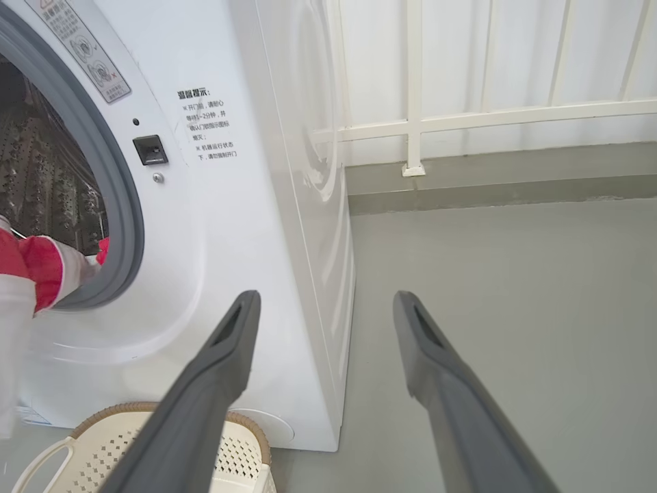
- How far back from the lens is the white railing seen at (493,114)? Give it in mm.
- approx. 1107 mm
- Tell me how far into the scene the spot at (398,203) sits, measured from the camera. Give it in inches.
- approx. 44.1 in
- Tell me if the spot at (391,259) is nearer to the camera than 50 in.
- yes
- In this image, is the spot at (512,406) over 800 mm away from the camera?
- no
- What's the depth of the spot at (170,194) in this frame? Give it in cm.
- approx. 28.3 cm
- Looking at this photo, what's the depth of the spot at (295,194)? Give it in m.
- approx. 0.309 m
